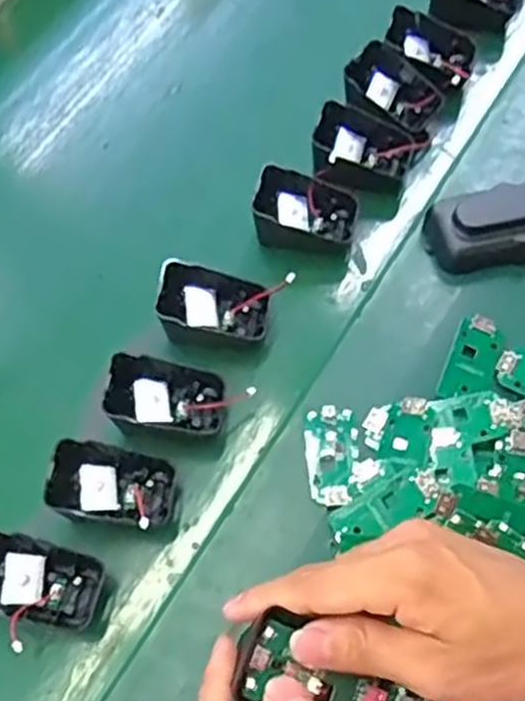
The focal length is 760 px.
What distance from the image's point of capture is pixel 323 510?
430mm

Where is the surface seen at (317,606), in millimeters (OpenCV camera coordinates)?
(22, 103, 291)

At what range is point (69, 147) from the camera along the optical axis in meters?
0.599

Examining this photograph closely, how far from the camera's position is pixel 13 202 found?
1.877 ft

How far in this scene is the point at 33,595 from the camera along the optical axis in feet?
1.329

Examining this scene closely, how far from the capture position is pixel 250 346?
49.5cm

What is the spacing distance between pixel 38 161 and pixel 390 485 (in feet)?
1.165

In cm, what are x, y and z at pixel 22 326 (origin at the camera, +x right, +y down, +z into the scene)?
(-16.5, -1.3, 54.4)

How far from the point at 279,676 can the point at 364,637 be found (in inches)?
1.50

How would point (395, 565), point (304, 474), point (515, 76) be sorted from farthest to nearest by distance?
1. point (515, 76)
2. point (304, 474)
3. point (395, 565)

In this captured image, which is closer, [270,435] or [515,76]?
[270,435]

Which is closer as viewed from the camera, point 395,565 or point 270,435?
point 395,565

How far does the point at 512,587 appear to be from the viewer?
0.283 m

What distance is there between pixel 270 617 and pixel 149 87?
45.6cm

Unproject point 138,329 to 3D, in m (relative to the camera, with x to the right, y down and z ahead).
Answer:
(-0.082, -0.011, 0.524)

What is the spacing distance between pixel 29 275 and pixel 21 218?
1.70 inches

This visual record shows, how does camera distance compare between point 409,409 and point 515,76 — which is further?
point 515,76

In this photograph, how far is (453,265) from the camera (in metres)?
0.507

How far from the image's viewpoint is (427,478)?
1.374 ft

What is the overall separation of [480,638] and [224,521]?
0.639 feet

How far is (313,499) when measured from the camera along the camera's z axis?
433 millimetres

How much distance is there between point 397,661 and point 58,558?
0.700 ft

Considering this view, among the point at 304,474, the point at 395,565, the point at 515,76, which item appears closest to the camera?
the point at 395,565
